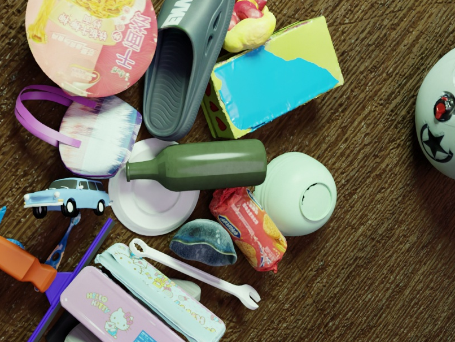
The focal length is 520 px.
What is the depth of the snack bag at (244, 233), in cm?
85.4
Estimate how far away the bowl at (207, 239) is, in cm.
82.4
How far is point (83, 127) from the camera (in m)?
0.697
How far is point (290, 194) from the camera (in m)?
0.848
